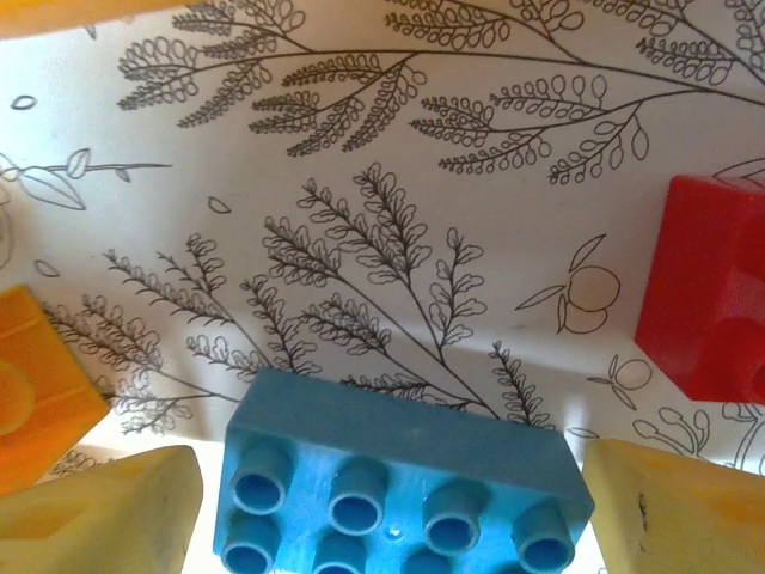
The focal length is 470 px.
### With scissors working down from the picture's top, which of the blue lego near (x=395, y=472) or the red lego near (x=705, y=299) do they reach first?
The red lego

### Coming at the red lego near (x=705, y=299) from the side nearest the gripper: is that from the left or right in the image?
Left

